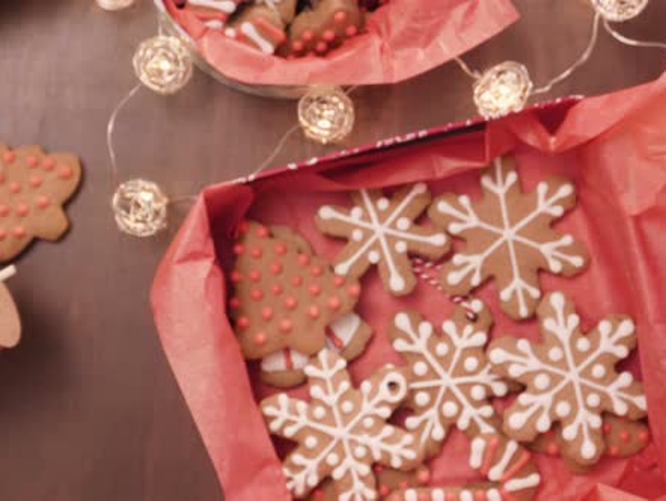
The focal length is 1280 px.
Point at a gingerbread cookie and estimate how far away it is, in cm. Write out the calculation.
Pixel: (570, 379)
Opposite edges: (553, 293), (585, 465)
Size in pixels = √((585 − 553)² + (465 − 293)²) = 175 px
Actual size ≈ 8.8 cm
Distance from the camera = focal length × actual size / size in pixels = 1280 × 8.8 / 175 = 64.4 cm
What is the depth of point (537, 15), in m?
0.660
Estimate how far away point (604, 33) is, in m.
0.660
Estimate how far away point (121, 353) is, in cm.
65.2
